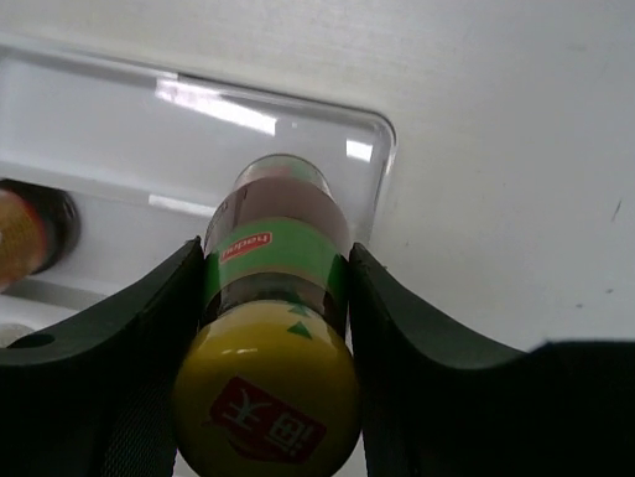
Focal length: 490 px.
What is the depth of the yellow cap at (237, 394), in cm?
8.7
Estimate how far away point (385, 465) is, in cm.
8.4
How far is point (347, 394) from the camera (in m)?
0.086
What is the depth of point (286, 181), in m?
0.147
